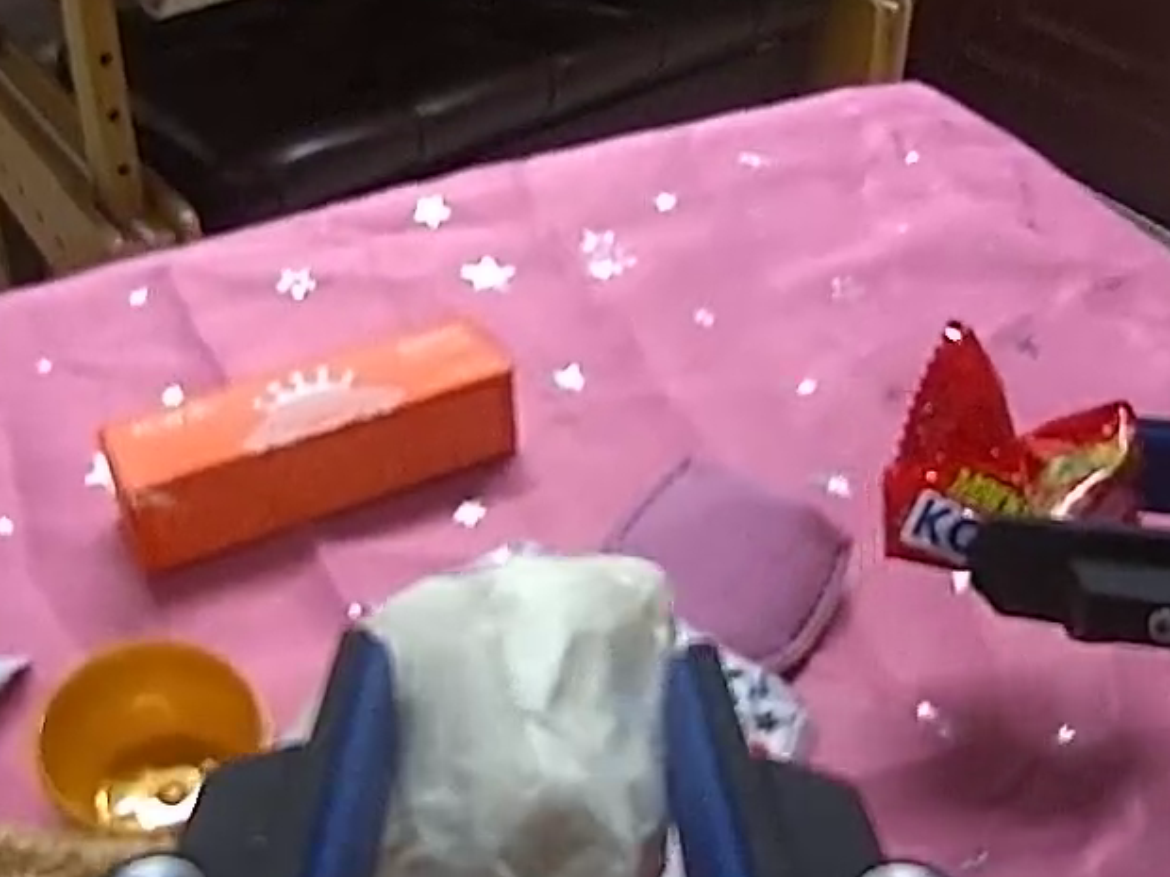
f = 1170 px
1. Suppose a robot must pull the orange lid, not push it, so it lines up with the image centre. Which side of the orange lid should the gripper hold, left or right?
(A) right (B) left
(A)
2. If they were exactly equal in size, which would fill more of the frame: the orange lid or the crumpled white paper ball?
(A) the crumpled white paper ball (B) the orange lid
(A)
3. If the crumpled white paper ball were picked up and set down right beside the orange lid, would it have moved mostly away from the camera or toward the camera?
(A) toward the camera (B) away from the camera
(B)
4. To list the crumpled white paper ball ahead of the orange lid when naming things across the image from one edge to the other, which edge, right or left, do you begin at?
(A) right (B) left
(A)
